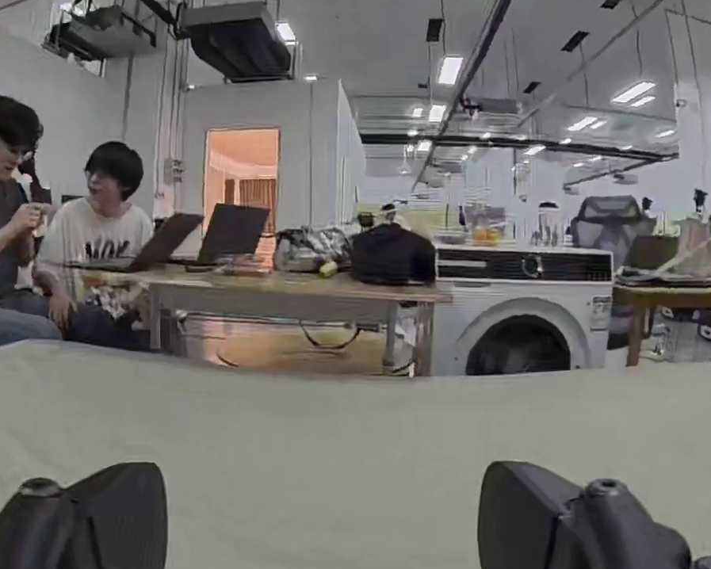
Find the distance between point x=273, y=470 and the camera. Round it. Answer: About 0.5 metres.
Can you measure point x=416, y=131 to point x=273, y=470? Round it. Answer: 8.4 metres
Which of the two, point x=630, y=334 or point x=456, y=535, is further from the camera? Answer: Probably point x=630, y=334.
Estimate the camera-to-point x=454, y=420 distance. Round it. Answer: Around 0.7 metres.
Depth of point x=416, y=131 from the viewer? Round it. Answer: The depth is 8.2 metres.
